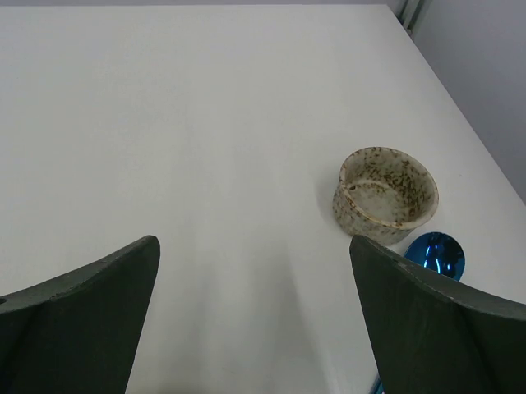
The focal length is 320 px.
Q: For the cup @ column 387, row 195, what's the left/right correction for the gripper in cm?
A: It comes to 11 cm right.
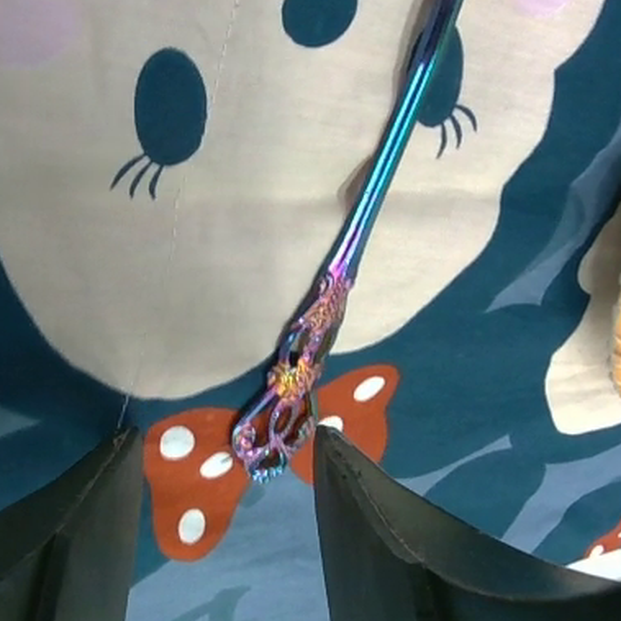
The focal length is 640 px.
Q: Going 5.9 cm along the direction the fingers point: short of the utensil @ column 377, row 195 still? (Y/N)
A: N.
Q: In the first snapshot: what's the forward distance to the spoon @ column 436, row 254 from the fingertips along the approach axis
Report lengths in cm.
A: 4 cm forward.
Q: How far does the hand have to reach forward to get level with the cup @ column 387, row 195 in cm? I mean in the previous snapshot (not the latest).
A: Roughly 10 cm ahead of the tips.
